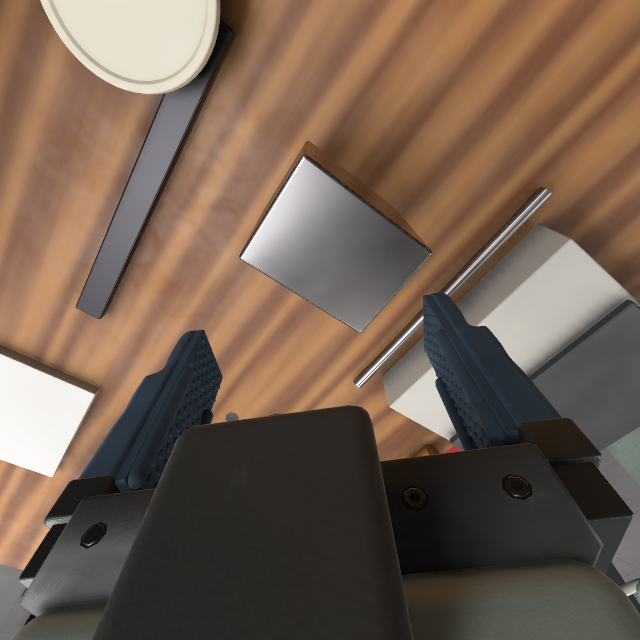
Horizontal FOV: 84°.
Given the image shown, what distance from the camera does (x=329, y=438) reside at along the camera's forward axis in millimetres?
50

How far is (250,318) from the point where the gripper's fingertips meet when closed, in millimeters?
221

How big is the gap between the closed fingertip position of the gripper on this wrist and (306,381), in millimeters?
261

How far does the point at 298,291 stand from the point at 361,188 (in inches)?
2.82

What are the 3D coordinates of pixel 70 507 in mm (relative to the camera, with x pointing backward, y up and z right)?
(-83, -44, -59)

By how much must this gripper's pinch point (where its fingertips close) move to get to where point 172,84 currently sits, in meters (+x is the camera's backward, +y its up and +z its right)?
(-0.069, 0.160, -0.094)

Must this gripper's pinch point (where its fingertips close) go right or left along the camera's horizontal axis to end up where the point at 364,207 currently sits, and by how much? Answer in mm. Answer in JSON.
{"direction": "right", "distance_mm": 23}

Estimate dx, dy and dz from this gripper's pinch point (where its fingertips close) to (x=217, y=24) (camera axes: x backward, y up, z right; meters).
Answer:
(-0.058, 0.190, -0.061)

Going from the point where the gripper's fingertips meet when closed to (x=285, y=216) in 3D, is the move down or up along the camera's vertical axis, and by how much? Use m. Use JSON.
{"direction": "up", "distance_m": 0.058}

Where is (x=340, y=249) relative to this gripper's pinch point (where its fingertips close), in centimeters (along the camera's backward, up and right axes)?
(-1.7, 4.4, 1.2)

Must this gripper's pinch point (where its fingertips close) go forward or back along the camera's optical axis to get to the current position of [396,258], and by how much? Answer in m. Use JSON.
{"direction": "forward", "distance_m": 0.020}

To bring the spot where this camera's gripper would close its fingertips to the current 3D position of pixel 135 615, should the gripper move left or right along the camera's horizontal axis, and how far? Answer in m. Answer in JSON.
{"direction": "left", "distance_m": 0.017}

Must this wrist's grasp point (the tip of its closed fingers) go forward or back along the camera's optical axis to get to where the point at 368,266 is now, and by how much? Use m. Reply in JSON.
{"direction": "forward", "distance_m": 0.022}

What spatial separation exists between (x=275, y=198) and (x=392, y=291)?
0.076 meters

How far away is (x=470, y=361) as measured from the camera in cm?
10.7

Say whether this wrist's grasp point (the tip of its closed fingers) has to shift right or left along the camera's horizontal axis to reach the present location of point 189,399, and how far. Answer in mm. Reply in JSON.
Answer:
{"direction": "left", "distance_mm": 47}

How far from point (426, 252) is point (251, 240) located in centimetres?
8.8

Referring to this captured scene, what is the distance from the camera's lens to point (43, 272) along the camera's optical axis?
0.338 meters

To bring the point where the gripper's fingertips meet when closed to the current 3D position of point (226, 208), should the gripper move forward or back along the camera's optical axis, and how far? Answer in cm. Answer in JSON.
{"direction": "forward", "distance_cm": 15.3}

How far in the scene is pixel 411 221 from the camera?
1.046ft
